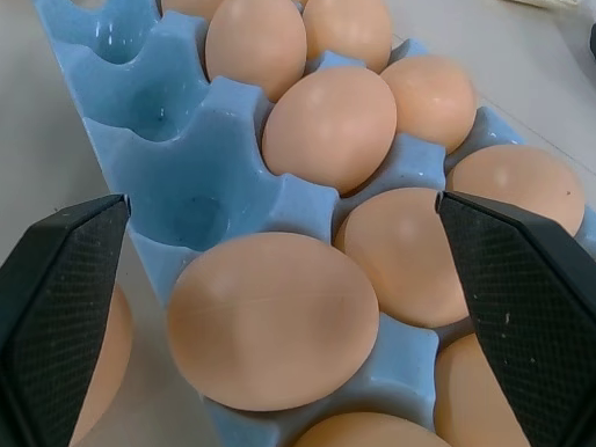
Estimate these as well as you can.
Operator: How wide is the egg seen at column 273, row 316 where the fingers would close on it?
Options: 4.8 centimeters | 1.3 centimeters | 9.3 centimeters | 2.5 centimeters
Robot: 4.8 centimeters
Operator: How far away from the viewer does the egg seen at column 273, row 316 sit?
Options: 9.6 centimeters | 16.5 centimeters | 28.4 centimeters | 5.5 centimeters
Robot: 9.6 centimeters
